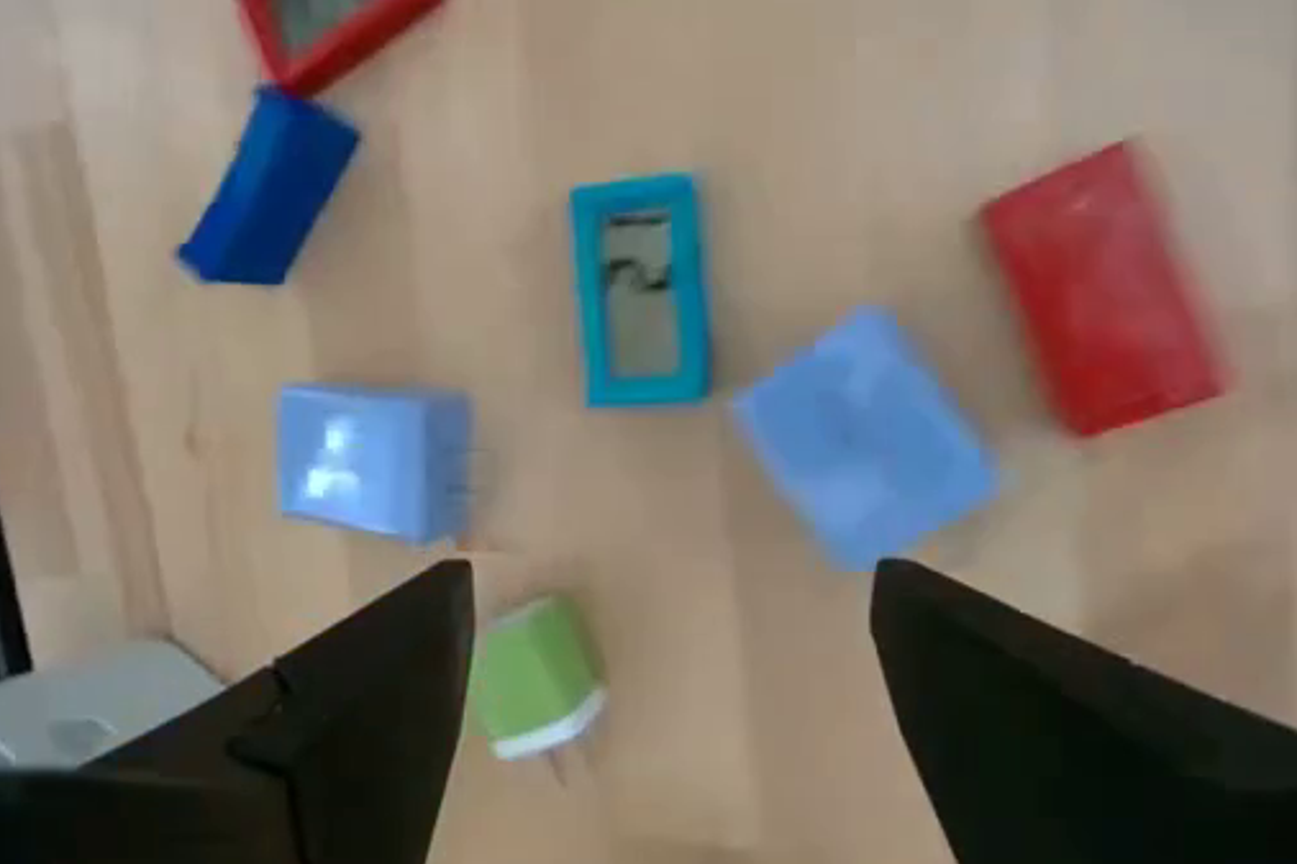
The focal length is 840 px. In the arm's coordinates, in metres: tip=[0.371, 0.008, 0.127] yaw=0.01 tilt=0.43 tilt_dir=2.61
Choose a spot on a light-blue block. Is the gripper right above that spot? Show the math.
Light-blue block: at (859, 437)
Where the gripper would land: (808, 466)
Error right in the image ≈ 0.012 m
Error up in the image ≈ 0.009 m
Image right, in the arm's axes = (cos(yaw), sin(yaw)) = (cos(0.01), sin(0.01)) = (1.000, 0.010)
Image up, in the arm's axes = (-sin(yaw), cos(yaw)) = (-0.010, 1.000)
Move = error right × image right + error up × image up = 0.012 × (1.000, 0.010) + 0.009 × (-0.010, 1.000) = (0.012, 0.009) m
Goal = tip + move = (0.371, 0.008) + (0.012, 0.009) = (0.383, 0.017) m
Distance to move = √(0.012² + 0.009²) = 0.015 m
Lined up (within 0.02 m)? 0.015 < 0.02, so yes
